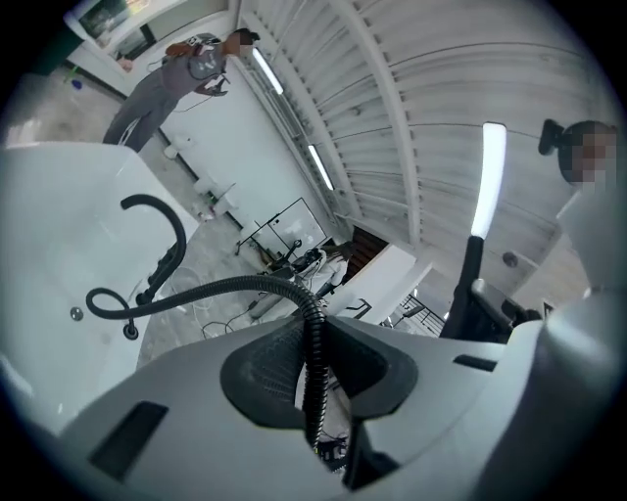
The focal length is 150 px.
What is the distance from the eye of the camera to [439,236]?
2049 mm

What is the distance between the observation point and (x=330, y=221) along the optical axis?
17.608 ft

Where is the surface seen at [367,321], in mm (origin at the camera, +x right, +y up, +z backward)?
(878, -1222, -2149)

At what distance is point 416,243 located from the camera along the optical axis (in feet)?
8.333

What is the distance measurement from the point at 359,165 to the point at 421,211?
1460 millimetres

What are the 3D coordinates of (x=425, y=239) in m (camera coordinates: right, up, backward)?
(2.121, 0.122, -2.404)

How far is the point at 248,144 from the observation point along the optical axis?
3222mm

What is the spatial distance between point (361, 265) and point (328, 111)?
397.9cm

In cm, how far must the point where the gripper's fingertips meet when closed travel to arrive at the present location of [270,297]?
181.2

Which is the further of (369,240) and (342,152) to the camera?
(369,240)

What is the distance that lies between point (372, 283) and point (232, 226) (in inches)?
147.54

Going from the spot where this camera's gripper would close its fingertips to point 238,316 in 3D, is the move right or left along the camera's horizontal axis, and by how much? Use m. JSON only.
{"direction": "left", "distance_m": 0.849}

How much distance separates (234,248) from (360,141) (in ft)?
10.163

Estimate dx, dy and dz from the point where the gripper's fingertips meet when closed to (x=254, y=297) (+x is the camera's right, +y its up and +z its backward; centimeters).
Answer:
(-91.5, -75.3, -201.1)

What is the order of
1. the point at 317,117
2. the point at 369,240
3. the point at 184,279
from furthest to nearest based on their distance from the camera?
1. the point at 369,240
2. the point at 317,117
3. the point at 184,279

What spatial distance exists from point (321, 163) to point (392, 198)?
167.0cm

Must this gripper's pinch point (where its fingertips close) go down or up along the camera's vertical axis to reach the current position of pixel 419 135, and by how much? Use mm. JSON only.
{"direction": "up", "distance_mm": 1361}

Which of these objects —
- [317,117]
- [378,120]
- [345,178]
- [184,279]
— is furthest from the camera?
[345,178]

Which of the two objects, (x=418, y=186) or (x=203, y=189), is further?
(x=203, y=189)

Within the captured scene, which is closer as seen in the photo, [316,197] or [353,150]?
[353,150]

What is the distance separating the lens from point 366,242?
4.114 metres

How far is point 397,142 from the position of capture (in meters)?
1.448

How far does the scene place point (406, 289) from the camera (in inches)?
85.40

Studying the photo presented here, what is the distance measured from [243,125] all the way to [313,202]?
2.998 metres

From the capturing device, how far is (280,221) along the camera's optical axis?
9.876 feet

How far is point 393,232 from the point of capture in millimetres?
2997

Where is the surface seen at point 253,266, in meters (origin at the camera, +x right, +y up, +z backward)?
(-1.299, -0.455, -3.060)
